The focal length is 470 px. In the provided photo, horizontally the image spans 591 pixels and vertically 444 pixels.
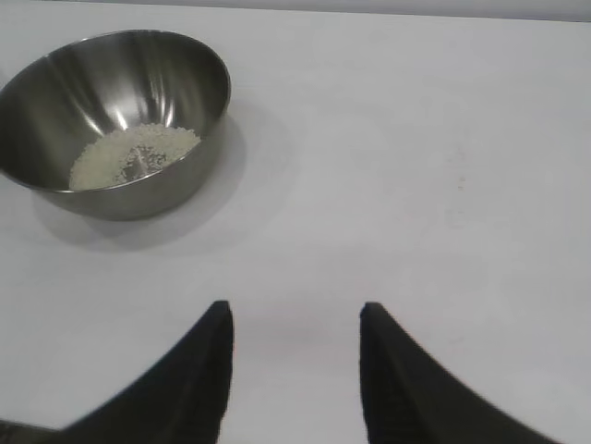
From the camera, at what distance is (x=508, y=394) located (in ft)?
1.056

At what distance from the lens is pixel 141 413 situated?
0.072m

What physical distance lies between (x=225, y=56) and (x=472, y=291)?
0.410 m

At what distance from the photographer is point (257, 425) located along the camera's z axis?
12.51 inches

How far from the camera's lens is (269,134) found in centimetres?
49.7

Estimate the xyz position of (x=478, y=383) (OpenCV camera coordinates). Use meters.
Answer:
(0.123, 0.117, 0.327)

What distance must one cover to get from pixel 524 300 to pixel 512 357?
5.0 cm

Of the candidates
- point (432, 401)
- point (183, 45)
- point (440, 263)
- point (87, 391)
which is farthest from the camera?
point (183, 45)

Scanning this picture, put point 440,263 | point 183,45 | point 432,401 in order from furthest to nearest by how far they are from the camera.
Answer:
point 183,45, point 440,263, point 432,401

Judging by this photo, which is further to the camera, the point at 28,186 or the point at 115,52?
the point at 115,52

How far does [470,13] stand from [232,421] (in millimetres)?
622

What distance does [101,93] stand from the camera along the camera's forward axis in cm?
49.2

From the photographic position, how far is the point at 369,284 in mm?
379

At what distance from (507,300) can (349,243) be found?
0.129 m

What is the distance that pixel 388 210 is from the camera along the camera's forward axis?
1.395 feet

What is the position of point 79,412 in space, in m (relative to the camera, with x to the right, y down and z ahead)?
(-0.151, 0.138, 0.329)

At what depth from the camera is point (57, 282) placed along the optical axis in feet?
1.299

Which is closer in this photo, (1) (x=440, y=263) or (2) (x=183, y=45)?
(1) (x=440, y=263)

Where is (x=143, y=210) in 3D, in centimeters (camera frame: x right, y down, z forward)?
(-13.2, -0.1, 40.5)

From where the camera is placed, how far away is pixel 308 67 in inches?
22.48

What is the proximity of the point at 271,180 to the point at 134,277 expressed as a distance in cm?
15.2

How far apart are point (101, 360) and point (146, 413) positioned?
31.5cm

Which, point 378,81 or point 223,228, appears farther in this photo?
point 378,81
